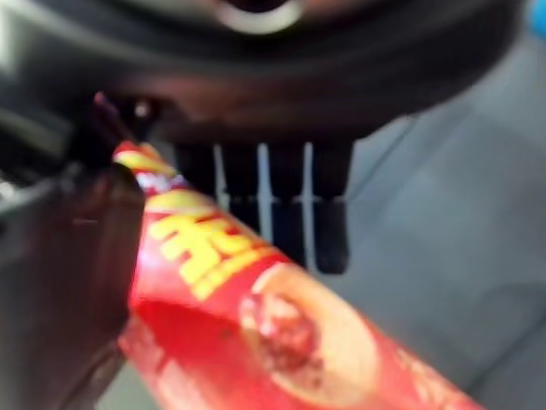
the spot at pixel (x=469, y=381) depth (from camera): 10.9 inches
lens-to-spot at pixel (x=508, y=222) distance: 10.7 inches
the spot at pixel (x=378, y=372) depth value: 2.9 inches
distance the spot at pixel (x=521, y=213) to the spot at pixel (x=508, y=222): 0.5 inches
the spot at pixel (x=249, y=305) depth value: 3.1 inches
